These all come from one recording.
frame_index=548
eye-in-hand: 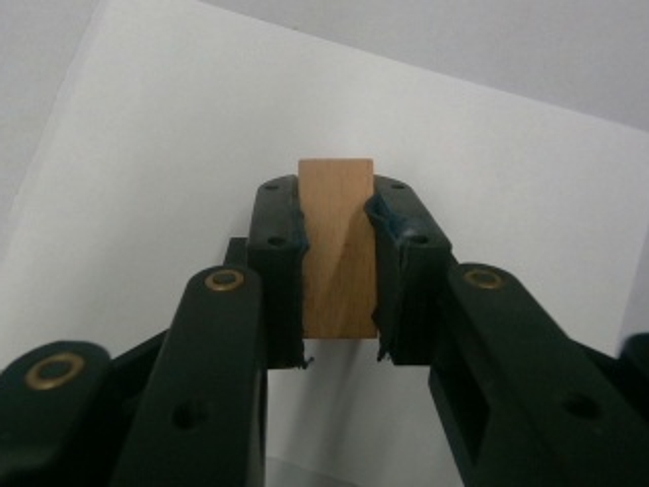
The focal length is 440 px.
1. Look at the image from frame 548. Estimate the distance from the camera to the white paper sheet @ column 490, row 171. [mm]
112 mm
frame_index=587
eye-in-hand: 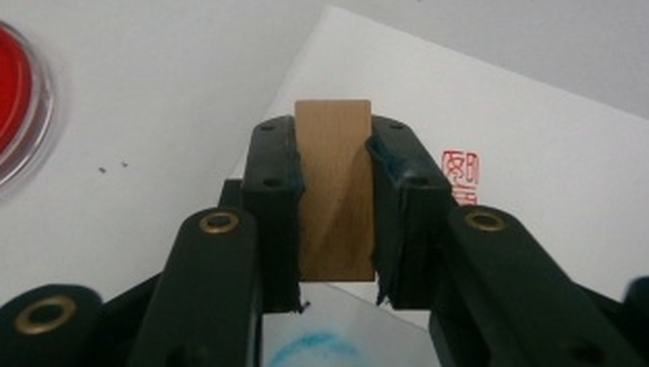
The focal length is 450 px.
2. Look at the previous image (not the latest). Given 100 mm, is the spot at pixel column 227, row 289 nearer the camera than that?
yep
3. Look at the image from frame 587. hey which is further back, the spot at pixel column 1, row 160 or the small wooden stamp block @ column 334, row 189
the spot at pixel column 1, row 160
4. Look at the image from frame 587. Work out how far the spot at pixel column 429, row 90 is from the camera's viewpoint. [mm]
177 mm
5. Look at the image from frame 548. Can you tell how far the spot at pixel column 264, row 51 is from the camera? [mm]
113 mm
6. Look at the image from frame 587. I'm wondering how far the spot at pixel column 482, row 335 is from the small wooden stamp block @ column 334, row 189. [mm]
43 mm
